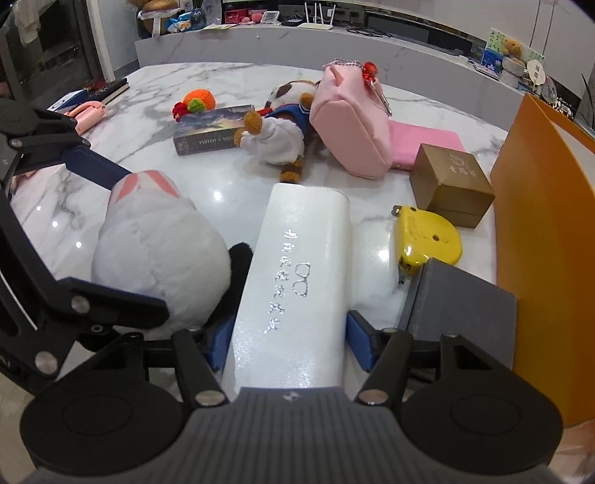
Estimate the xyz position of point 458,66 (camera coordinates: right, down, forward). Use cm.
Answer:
(88.2, -98.6, 104.6)

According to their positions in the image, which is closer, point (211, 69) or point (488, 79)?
point (211, 69)

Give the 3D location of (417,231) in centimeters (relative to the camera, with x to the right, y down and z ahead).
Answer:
(8.9, -1.4, 18.5)

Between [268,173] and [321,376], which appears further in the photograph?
[268,173]

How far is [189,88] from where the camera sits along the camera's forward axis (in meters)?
0.400

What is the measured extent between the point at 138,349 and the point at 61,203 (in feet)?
0.933

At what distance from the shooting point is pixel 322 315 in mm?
127

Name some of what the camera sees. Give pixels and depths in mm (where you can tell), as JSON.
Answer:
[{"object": "yellow tape measure", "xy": [427, 238], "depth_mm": 181}, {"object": "photo-card box", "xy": [211, 130], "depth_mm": 257}, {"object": "marble table", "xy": [185, 86], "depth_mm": 407}, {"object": "white glasses case", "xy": [297, 268]}, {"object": "pink pouch", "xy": [349, 126], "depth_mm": 196}, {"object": "red-panda plush", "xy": [282, 137], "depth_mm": 215}]

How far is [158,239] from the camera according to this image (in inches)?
4.80

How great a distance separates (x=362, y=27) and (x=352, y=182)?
1.735 metres

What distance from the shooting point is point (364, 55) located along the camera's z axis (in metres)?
1.250

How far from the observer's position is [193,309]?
0.423ft

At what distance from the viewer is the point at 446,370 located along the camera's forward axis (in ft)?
0.204

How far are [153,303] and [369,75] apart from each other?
0.867 feet

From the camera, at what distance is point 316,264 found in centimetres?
14.3

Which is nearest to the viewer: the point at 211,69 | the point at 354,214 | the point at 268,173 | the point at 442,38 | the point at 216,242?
the point at 216,242

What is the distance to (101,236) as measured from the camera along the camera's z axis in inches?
4.76

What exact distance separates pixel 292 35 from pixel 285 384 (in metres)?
1.799
